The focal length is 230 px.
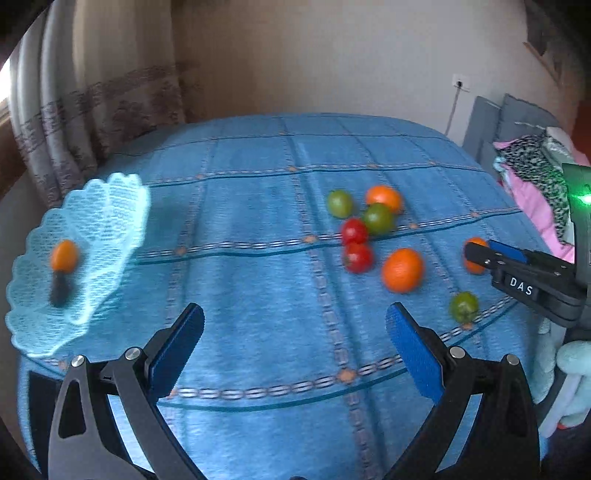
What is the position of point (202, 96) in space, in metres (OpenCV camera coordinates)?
(-0.448, -0.717, 0.884)

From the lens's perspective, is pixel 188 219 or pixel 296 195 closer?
pixel 188 219

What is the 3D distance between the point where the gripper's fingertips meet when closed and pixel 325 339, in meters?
0.05

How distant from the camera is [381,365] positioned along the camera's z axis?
14.1cm

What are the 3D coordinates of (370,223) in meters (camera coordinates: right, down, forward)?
(0.074, -0.018, 0.213)

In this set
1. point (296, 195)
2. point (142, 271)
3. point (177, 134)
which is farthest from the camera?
point (177, 134)

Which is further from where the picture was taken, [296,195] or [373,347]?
[296,195]

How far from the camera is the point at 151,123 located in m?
0.48

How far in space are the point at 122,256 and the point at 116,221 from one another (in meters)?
0.05

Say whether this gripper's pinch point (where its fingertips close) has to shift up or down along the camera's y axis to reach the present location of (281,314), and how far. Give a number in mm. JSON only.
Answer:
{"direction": "down", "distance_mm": 20}

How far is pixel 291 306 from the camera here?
0.569 ft

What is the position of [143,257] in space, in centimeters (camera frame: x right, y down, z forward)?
(-15.2, 1.5, 19.3)

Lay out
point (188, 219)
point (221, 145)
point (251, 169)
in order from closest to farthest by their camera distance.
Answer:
1. point (188, 219)
2. point (251, 169)
3. point (221, 145)

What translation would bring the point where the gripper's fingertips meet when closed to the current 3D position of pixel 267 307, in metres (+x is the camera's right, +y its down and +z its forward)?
(-0.020, 0.016, 0.041)

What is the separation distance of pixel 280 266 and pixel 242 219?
0.07m

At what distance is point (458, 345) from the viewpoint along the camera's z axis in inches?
5.67

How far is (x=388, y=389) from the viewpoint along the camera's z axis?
0.420 ft

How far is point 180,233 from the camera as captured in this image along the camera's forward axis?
0.22 m

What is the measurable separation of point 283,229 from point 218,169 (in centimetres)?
14.7

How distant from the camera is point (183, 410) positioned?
0.11 m

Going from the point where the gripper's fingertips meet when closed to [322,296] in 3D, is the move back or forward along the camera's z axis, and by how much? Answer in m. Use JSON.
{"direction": "forward", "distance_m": 0.049}

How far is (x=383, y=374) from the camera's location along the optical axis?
0.447 ft

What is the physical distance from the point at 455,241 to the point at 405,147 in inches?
9.21

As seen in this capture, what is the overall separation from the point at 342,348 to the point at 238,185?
0.720 feet

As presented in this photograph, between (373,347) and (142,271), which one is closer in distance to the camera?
(373,347)

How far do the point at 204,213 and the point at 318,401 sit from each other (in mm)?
212

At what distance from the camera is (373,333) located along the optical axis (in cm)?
15.9
